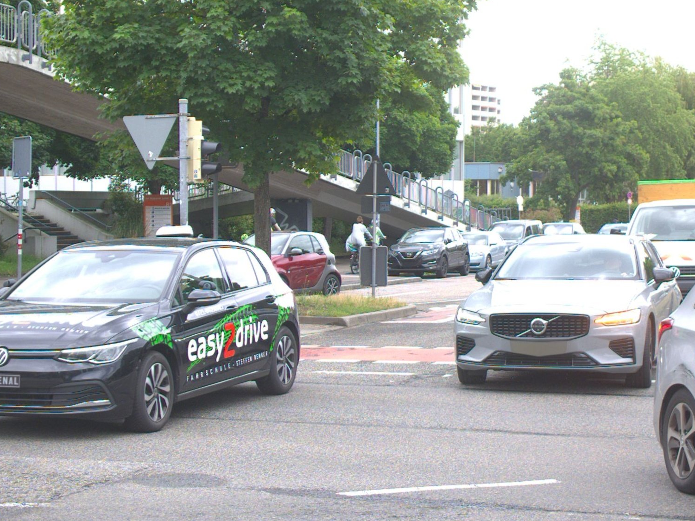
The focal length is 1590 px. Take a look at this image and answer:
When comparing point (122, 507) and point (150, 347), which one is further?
point (150, 347)

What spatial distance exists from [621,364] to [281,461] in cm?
476

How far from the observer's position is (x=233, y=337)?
1307 centimetres

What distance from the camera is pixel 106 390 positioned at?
455 inches

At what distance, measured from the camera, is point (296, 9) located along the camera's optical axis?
2400cm

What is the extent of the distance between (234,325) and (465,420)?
2.03 meters

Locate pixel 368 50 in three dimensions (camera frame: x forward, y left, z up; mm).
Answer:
(24126, -312, 3179)

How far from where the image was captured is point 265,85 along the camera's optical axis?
23.8 metres

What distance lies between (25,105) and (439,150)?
31727 mm

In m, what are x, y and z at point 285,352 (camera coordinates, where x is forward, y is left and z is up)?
(14.18, 0.56, -0.81)

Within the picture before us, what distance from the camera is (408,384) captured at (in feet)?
51.1

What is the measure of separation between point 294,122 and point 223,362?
516 inches

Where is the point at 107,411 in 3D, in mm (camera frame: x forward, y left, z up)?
(11640, 1761, -1103)

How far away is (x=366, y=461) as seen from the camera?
10669 mm

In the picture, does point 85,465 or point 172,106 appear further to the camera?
point 172,106

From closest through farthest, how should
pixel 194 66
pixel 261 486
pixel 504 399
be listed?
pixel 261 486 → pixel 504 399 → pixel 194 66

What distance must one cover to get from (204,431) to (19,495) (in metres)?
3.10

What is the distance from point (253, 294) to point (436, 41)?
13767 millimetres

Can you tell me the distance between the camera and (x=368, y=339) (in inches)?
869

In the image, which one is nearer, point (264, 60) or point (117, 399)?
point (117, 399)

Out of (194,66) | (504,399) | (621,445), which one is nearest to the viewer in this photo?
(621,445)

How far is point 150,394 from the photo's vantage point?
38.6ft

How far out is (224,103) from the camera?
24.0 metres
